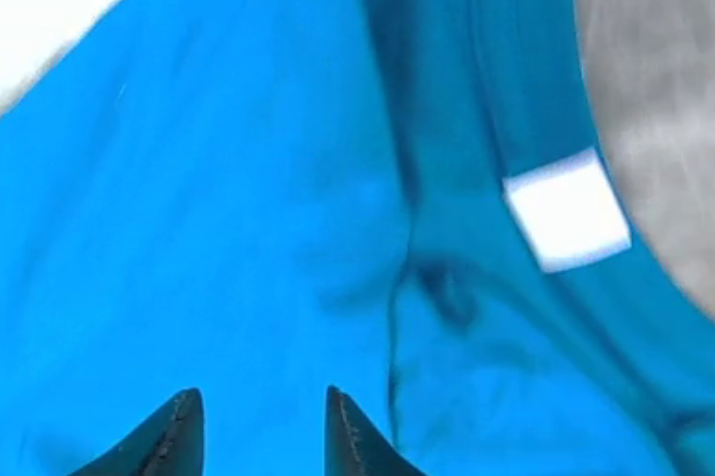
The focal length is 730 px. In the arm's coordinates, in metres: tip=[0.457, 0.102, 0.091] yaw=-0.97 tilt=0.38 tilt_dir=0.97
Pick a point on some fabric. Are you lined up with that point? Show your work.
Fabric: at (241, 200)
Going straight down, the gripper lands at: (305, 263)
Gap right in the picture: about -0.018 m
Gap up in the picture: about 0.018 m
Picture right, in the arm's axes = (cos(yaw), sin(yaw)) = (cos(-0.97), sin(-0.97)) = (0.565, -0.825)
Picture up, in the arm's axes = (-sin(yaw), cos(yaw)) = (0.825, 0.565)
Move = gap right * picture right + gap up * picture up = -0.018 * (0.565, -0.825) + 0.018 * (0.825, 0.565) = (0.005, 0.025) m
New position = tip + move = (0.457, 0.102) + (0.005, 0.025) = (0.462, 0.127) m
Distance to move = sqrt(0.005^2 + 0.025^2) = 0.025 m
Lined up (within 0.02 m)? 0.025 >= 0.02, so no
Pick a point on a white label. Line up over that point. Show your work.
White label: at (565, 210)
Going straight down, the gripper lands at: (305, 263)
Gap right in the picture: about 0.068 m
Gap up in the picture: about 0.020 m
Picture right, in the arm's axes = (cos(yaw), sin(yaw)) = (cos(-0.97), sin(-0.97)) = (0.565, -0.825)
Picture up, in the arm's axes = (-sin(yaw), cos(yaw)) = (0.825, 0.565)
Move = gap right * picture right + gap up * picture up = 0.068 * (0.565, -0.825) + 0.020 * (0.825, 0.565) = (0.055, -0.045) m
New position = tip + move = (0.457, 0.102) + (0.055, -0.045) = (0.512, 0.057) m
Distance to move = sqrt(0.055^2 + (-0.045)^2) = 0.071 m
Lined up already (within 0.02 m)? 0.071 >= 0.02, so no
